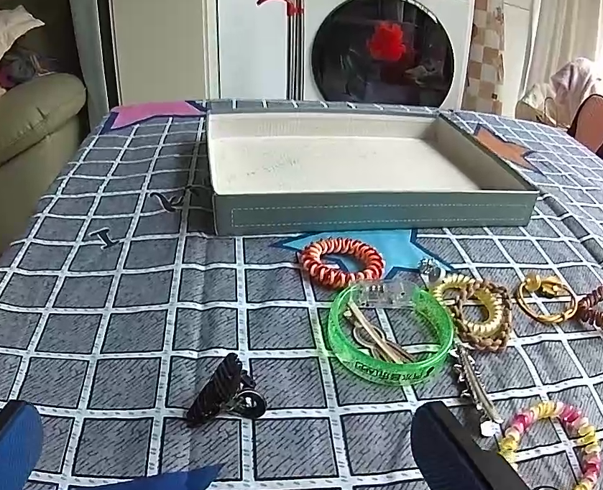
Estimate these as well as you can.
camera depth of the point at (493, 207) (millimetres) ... 369
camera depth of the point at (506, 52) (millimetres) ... 1529
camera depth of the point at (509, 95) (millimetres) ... 1616
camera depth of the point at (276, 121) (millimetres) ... 502
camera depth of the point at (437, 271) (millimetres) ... 317
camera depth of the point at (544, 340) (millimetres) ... 263
